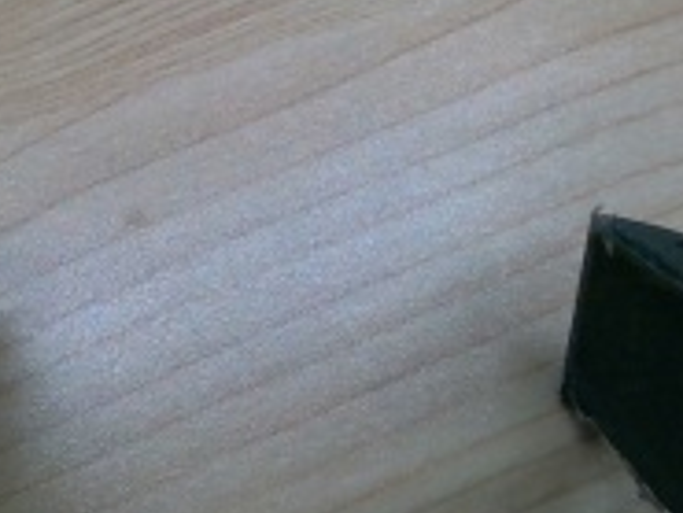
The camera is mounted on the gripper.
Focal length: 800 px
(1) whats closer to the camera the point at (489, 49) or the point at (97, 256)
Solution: the point at (97, 256)
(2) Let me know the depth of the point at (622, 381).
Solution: about 91 mm
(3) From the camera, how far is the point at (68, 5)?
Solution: about 127 mm
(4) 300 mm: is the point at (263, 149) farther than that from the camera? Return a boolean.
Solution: false
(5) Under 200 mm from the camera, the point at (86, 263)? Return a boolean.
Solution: true
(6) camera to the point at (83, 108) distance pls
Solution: about 120 mm
